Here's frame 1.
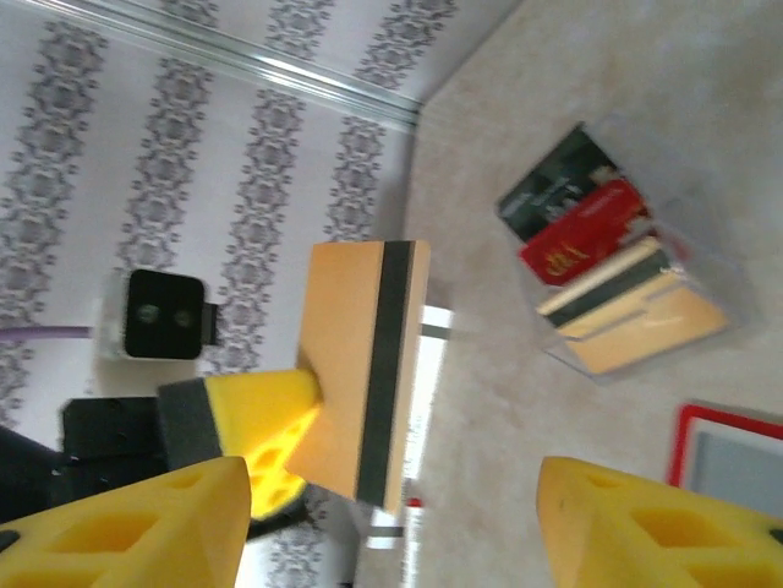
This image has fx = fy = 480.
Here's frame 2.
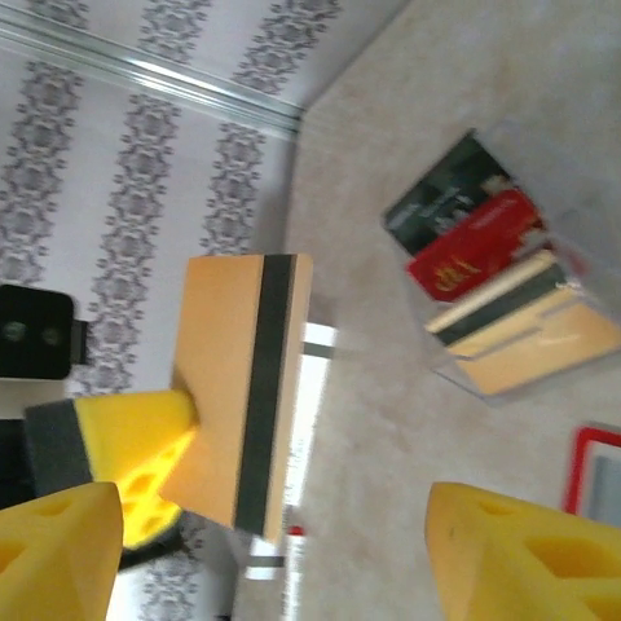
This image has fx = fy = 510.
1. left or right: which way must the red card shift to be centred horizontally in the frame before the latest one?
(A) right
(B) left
B
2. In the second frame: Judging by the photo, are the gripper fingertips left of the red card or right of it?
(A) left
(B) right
A
